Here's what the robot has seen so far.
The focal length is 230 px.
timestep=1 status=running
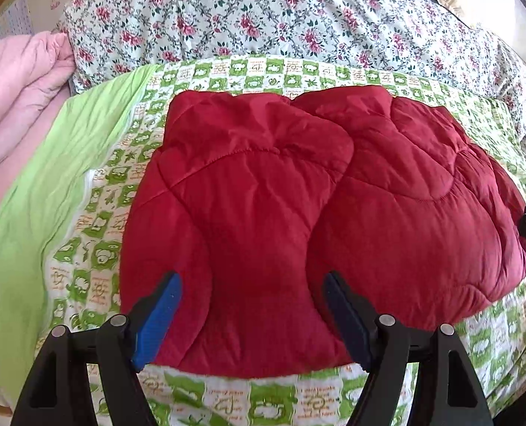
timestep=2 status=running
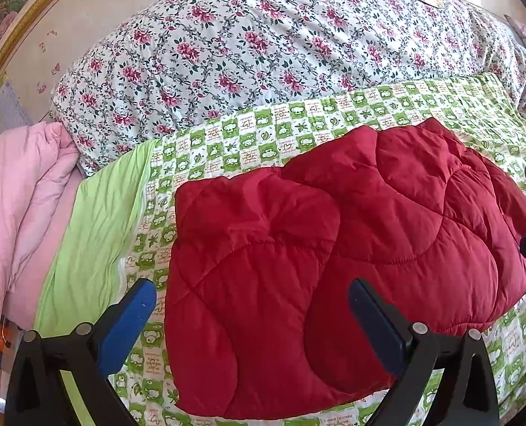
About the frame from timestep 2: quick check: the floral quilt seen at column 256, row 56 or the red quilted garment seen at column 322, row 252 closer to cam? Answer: red quilted garment
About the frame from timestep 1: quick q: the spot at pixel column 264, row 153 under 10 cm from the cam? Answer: Nope.
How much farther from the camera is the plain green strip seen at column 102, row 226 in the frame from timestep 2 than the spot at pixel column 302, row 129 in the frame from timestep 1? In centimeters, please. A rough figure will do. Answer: 26
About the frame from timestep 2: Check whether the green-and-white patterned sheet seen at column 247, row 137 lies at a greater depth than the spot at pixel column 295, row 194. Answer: Yep.
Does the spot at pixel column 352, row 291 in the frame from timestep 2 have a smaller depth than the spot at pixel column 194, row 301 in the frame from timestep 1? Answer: Yep.
